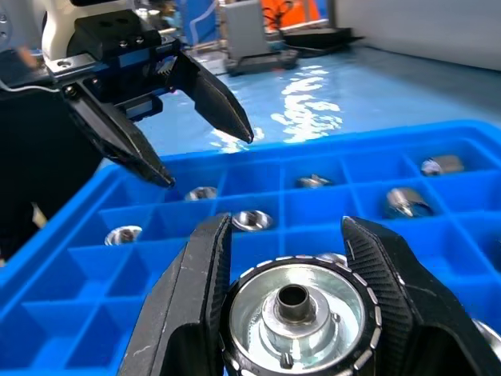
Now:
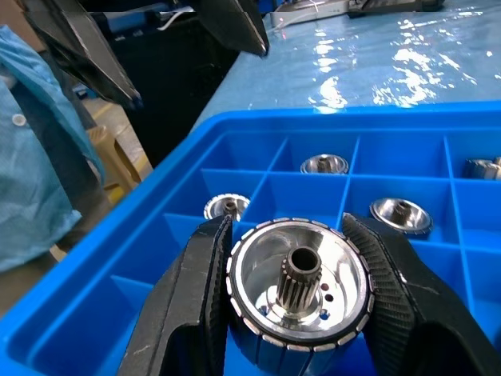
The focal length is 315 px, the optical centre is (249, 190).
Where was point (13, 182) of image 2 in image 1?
out of view
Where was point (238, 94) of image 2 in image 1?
hidden
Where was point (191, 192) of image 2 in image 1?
[92, 229]
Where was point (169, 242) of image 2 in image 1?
[75, 272]
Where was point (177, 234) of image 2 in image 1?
[82, 265]
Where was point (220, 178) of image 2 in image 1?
[118, 214]
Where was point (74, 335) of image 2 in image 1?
out of view
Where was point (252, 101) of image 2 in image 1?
hidden
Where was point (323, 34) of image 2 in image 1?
hidden
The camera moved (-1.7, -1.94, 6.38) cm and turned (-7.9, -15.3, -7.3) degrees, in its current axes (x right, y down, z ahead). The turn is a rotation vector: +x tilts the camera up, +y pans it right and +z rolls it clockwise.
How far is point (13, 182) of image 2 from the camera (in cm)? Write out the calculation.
Same point in image 1: out of view, so can't triangulate
Depth by eye ≈ 45.4 cm
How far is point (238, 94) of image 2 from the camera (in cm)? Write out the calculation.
Same point in image 1: hidden, so can't triangulate
Depth by eye ≈ 47.7 cm
